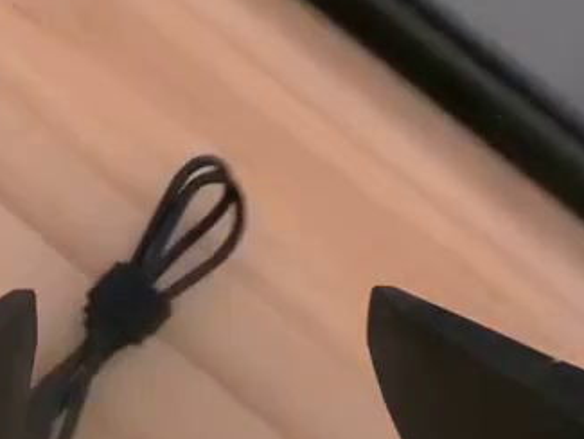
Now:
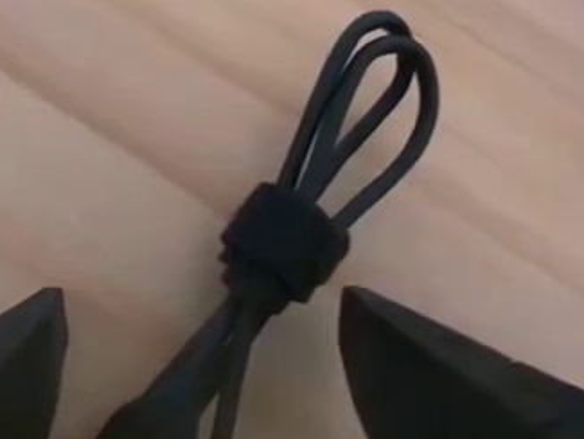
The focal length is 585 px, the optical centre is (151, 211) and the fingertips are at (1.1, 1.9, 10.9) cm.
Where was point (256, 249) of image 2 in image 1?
[109, 308]
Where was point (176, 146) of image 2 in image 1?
[62, 226]
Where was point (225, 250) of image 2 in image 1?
[88, 304]
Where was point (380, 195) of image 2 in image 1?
[200, 276]
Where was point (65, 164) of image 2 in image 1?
out of view
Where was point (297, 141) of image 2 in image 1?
[146, 235]
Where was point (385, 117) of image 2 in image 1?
[212, 225]
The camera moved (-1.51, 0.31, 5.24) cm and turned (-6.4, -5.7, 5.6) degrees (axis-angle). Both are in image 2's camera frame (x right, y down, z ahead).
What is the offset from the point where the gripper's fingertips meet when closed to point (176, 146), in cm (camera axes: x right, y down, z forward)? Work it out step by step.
Match in image 1: (62, 226)
Lens distortion: small
Without the rotation = (62, 226) rotated by (6.4, 5.7, -5.6) degrees = (119, 166)
Disparity in x = 119 - 176 = -57 px
Pixels from centre = 119 - 151 = -32 px
Depth = (focal length * move right - pixels from centre * move ahead) / disparity = (585 * (-1.51) - (-32) * 5.24) / (-57) = (-883.35 - (-167.68)) / (-57) = -715.67 / (-57) = 12.6 cm
Right of the camera = (x - centre x) * depth / focal length = (176 - 151) * 12.6 / 585 = 0.5 cm
Down from the camera = (y - centre y) * depth / focal length = (146 - 211) * 12.6 / 585 = -1.4 cm
Offset = (right, down, depth) - fingertips = (0.5, -1.4, 12.6) - (1.1, 1.9, 10.9) = (-0.6, -3.3, 1.7) cm
Between the fingers? no
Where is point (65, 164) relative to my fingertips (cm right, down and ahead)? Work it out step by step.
Match in image 1: out of view, so can't triangulate
Estimated depth ~ 11.8 cm
Right of the camera = (x - centre x) * depth / focal length = (65 - 151) * 11.8 / 585 = -1.7 cm
Down from the camera = (y - centre y) * depth / focal length = (164 - 211) * 11.8 / 585 = -0.9 cm
Offset = (right, down, depth) - fingertips = (-1.7, -0.9, 11.8) - (1.1, 1.9, 10.9) = (-2.8, -2.8, 0.9) cm
Between the fingers? no
